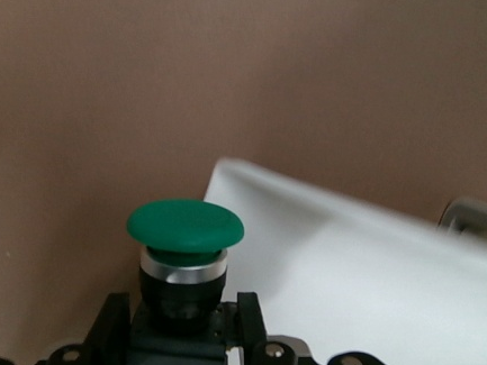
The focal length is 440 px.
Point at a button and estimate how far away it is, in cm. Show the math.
Position in the image: (186, 228)
Opposite edges: (127, 223), (243, 229)
Span in the image = √((243 − 127)² + (229 − 223)²) = 116 px
Physical span ≈ 3.8 cm
Distance = focal length × physical span ÷ span in the image = 440 × 3.8 ÷ 116 = 14.4 cm
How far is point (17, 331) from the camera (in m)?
0.303
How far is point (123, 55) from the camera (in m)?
0.271
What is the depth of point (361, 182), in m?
0.284
